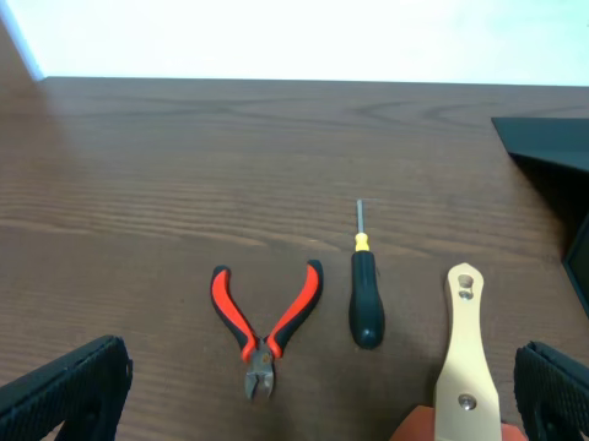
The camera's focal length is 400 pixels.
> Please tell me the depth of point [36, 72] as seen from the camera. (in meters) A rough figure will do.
0.71 meters
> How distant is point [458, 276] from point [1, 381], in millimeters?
314 millimeters
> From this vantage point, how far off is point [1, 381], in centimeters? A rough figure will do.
27 centimeters
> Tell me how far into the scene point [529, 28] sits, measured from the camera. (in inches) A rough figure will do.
20 inches
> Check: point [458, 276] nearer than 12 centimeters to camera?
no
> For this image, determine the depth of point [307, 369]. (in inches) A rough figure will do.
10 inches
